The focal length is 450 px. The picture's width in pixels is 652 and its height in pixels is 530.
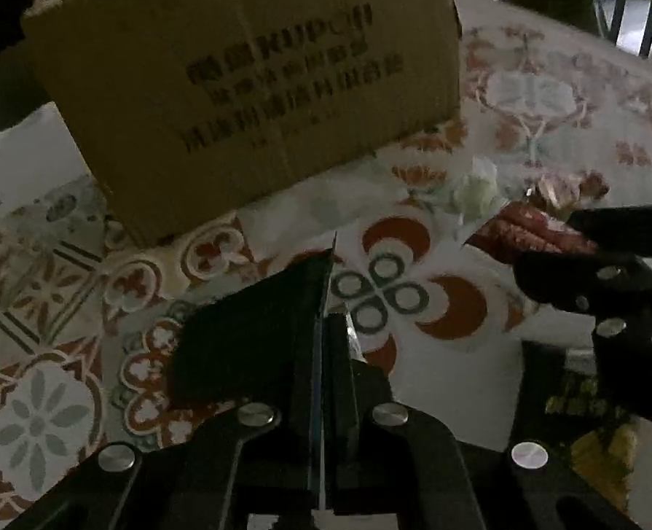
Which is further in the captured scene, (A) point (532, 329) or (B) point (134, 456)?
(A) point (532, 329)

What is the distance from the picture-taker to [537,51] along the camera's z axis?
0.332m

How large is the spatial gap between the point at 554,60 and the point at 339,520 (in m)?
0.366

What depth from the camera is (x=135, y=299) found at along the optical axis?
22.6 centimetres

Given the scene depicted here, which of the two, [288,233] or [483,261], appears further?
[288,233]

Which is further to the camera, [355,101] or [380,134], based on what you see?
[380,134]

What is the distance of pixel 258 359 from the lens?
0.167 meters

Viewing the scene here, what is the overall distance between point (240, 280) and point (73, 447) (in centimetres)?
11.8

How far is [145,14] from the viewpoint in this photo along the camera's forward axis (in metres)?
0.164

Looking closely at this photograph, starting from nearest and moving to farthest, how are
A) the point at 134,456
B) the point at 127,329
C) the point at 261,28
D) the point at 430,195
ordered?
the point at 134,456
the point at 261,28
the point at 127,329
the point at 430,195

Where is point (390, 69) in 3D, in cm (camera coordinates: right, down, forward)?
(3.7, -11.0, 23.6)

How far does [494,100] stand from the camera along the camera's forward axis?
28.8 cm

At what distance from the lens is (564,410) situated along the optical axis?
13.0 cm

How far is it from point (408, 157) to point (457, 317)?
0.118 metres

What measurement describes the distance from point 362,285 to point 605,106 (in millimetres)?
224

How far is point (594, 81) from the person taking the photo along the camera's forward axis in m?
0.283

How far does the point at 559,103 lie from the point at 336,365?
271mm

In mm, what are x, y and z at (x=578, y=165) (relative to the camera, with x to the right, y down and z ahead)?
(146, -54, 225)

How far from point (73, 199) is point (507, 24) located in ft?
1.440

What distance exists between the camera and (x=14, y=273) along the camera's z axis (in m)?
0.268

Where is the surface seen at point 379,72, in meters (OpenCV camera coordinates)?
(0.030, -0.108, 0.235)

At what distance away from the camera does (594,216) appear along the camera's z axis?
0.146 meters

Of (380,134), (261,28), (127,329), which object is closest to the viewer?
(261,28)
